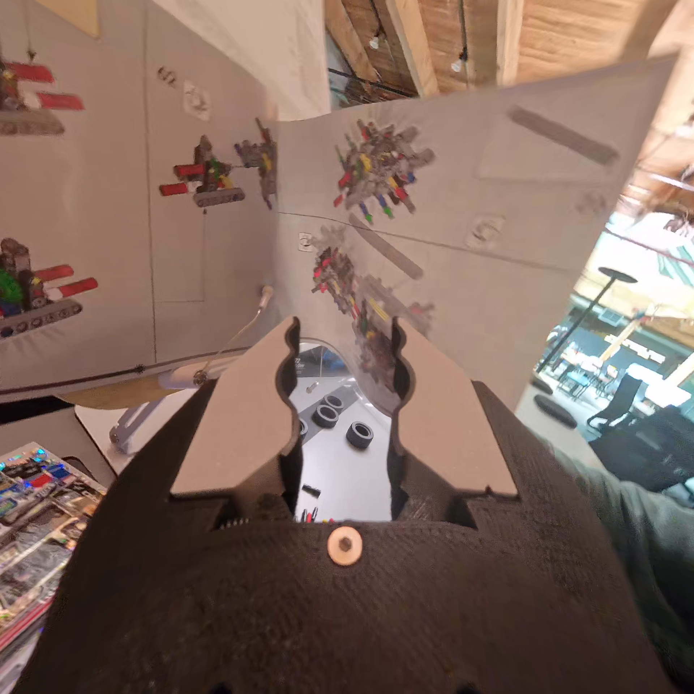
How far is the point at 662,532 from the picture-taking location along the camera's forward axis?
1.126ft

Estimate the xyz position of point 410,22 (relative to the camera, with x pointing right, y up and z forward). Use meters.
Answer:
(0.748, 3.806, 3.412)

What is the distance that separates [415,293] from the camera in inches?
5.98

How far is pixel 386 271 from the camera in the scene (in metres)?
0.158

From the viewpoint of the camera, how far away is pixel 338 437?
0.484 metres

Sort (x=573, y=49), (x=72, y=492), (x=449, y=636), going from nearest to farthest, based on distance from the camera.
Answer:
(x=449, y=636) → (x=72, y=492) → (x=573, y=49)

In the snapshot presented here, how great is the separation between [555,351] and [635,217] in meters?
2.509

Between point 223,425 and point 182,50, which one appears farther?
point 182,50

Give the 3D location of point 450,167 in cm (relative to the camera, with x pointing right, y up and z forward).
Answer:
(4.8, 8.3, 13.5)

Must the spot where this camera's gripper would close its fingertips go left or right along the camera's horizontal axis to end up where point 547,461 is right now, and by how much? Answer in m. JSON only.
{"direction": "right", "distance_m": 0.047}

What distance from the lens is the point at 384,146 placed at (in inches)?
5.81

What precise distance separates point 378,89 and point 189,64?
6.320 m

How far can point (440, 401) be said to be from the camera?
85mm

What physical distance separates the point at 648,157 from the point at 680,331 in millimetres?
2517

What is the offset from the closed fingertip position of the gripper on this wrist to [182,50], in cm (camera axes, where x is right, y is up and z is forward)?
(-9.1, 14.9, 0.8)

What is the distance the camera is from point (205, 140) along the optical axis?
17.7 cm

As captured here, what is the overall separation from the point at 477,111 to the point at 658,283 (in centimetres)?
646.3

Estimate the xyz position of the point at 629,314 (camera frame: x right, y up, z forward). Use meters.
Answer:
(4.550, 0.522, 4.696)

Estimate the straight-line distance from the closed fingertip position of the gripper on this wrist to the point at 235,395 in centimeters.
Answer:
7.9

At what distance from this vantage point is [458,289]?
0.458ft

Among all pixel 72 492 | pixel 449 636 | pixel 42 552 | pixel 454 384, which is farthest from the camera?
pixel 72 492

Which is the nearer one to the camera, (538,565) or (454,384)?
(538,565)

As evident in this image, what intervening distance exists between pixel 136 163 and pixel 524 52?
4.960m

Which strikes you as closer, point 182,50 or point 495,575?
point 495,575

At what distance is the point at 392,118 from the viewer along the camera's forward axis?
0.475 ft

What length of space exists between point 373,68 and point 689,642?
656.3 cm

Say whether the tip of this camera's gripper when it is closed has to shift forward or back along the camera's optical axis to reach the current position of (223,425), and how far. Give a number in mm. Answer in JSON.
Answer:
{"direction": "back", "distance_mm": 75}
